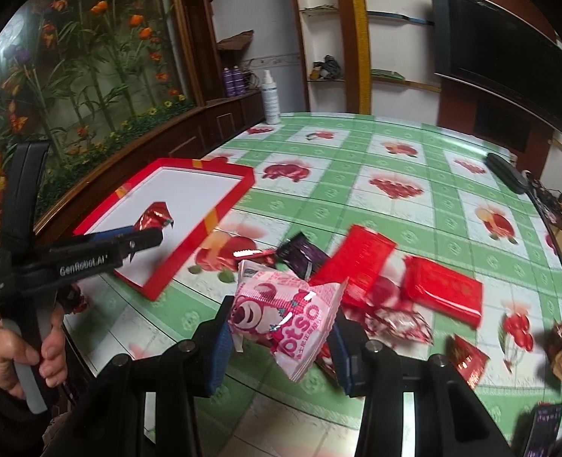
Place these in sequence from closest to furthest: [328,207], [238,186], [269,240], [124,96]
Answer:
[269,240]
[328,207]
[238,186]
[124,96]

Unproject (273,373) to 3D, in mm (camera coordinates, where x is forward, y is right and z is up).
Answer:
(171, -6, -125)

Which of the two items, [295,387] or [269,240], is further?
[269,240]

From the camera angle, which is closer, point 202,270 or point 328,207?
point 202,270

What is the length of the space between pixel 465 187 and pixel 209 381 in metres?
0.495

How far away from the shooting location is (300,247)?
0.827ft

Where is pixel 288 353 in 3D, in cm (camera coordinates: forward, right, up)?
(8.8, 0.3, -5.3)

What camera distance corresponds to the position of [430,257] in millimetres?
240

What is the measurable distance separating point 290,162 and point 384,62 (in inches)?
53.72

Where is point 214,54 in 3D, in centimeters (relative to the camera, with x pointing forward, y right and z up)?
(119.8, -44.0, 118.9)

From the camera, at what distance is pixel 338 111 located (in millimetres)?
1464

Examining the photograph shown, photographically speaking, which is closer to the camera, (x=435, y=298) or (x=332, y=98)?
(x=435, y=298)

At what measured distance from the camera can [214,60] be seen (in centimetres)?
123.2

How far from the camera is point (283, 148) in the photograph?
1.666 feet

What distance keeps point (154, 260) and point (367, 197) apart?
1.066ft

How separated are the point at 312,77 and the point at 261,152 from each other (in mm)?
1143

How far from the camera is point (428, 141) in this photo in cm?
49.9

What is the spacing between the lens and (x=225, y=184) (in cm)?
40.3

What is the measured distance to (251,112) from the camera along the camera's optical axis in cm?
151.1

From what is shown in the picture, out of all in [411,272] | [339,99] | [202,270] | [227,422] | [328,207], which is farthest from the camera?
[339,99]

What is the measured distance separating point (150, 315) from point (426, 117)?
1.770 m

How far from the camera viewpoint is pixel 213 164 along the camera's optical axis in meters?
0.420

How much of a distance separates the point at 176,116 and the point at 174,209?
43.33 inches
